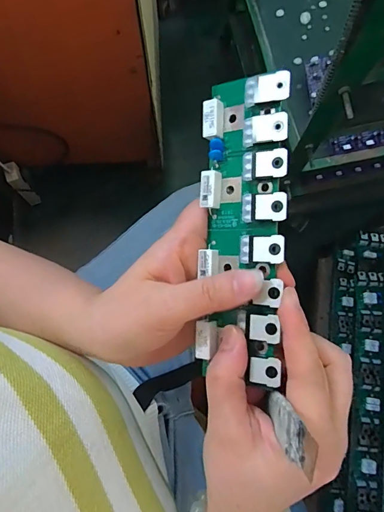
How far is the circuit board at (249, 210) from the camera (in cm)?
22.4
